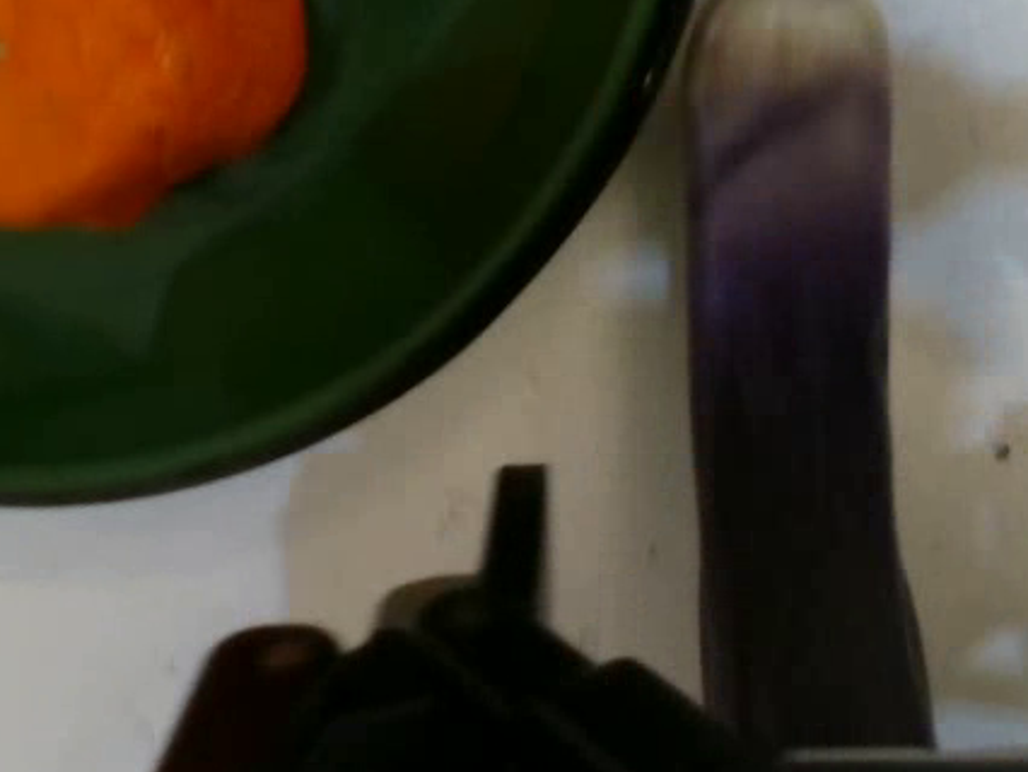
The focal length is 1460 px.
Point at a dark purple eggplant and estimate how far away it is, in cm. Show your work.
Position in the image: (787, 25)
Endpoints: (690, 302), (885, 290)
Size in the image = sqrt((885 - 690)^2 + (302 - 290)^2) = 195 px
Actual size ≈ 2.7 cm
Distance from the camera = focal length * actual size / size in the image = 1460 * 2.7 / 195 = 20.2 cm
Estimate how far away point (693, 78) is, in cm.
20.9
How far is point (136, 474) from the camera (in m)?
0.227
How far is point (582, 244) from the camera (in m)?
0.239
